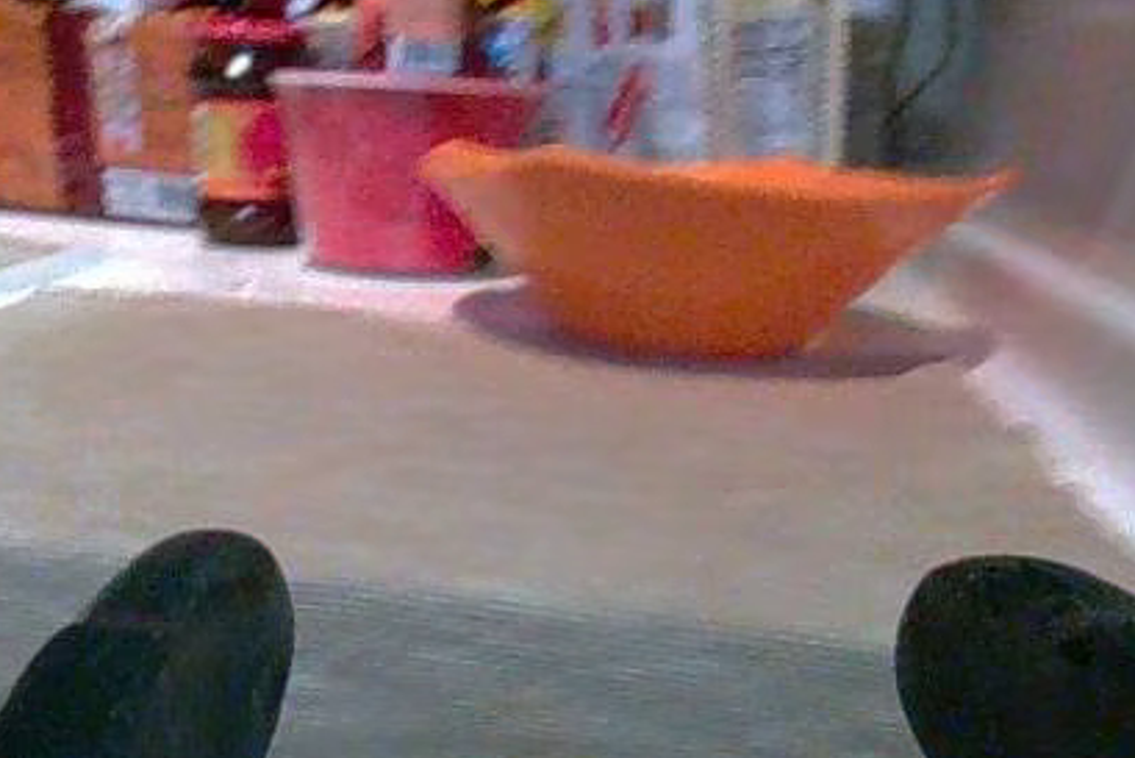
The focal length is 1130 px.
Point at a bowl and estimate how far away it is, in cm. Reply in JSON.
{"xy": [362, 129], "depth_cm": 47.2}
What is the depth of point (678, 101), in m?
0.480
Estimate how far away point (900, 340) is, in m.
0.402
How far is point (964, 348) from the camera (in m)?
0.390
